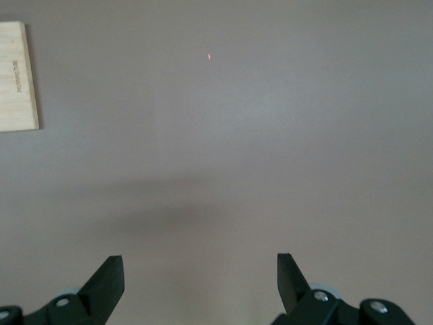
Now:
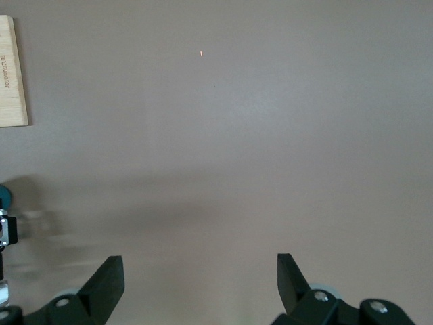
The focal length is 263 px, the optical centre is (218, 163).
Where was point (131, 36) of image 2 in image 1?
[140, 40]
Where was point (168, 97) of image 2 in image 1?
[177, 100]
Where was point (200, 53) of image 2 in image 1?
[208, 56]
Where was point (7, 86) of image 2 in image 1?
[18, 91]
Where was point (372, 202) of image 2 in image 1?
[379, 201]
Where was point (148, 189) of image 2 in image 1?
[157, 191]
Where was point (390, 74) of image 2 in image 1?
[396, 75]
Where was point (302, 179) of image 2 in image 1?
[309, 180]
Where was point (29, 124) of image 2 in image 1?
[40, 128]
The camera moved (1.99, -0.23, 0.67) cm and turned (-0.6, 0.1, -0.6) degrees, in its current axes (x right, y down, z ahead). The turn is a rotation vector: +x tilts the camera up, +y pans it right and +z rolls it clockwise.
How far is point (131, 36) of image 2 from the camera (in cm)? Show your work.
Same point in image 1: (140, 40)
Lens distortion: small
Corrected for the turn = (140, 40) rotated by (0.6, -0.1, 0.6) degrees = (140, 36)
Parallax in x = 140 - 131 = 9 px, too small to triangulate
Estimated depth ~ 58.7 cm
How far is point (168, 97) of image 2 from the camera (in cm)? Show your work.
Same point in image 1: (177, 100)
Lens distortion: small
Corrected for the turn = (177, 100) rotated by (0.6, -0.1, 0.6) degrees = (177, 97)
Parallax in x = 177 - 168 = 9 px, too small to triangulate
Estimated depth ~ 60.4 cm
